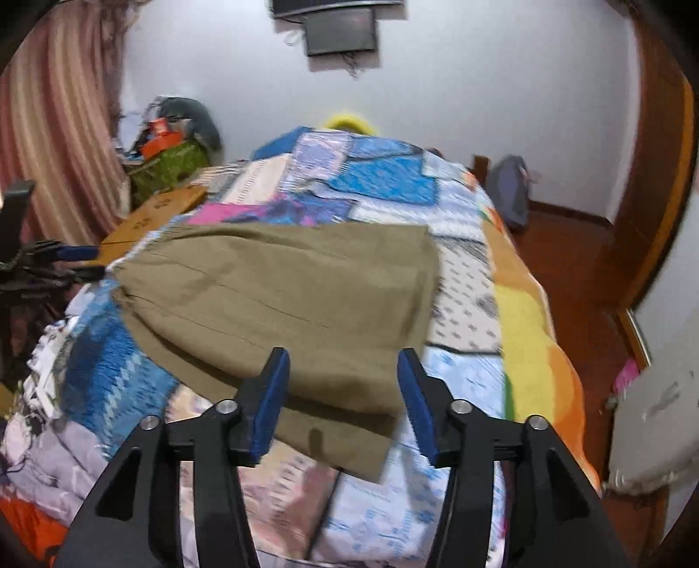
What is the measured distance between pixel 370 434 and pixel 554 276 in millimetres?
1424

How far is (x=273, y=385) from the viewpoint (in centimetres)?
8.9

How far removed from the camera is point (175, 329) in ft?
0.669

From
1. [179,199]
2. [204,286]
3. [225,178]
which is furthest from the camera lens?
[225,178]

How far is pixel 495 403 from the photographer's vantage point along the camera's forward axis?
202 millimetres

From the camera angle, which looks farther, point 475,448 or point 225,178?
point 225,178

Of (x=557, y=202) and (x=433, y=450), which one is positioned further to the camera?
(x=557, y=202)

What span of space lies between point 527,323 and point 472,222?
0.700ft

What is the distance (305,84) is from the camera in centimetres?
124.8

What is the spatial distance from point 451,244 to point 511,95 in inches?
59.17

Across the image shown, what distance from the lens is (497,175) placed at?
1290 millimetres

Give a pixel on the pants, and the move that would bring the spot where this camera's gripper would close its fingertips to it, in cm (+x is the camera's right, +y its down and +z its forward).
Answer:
(297,301), offset (-4.4, -2.6, 13.1)

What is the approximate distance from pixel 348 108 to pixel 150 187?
1350 mm

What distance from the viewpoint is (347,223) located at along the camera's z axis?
39.5 cm

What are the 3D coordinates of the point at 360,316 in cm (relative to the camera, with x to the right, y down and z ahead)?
(1.8, 2.5, 25.6)

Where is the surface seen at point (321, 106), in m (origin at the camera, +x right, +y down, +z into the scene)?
(-0.121, -1.101, 1.342)

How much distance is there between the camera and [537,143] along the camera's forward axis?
46.52 inches

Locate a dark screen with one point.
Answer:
(341,31)

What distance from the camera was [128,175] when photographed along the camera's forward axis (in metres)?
1.285
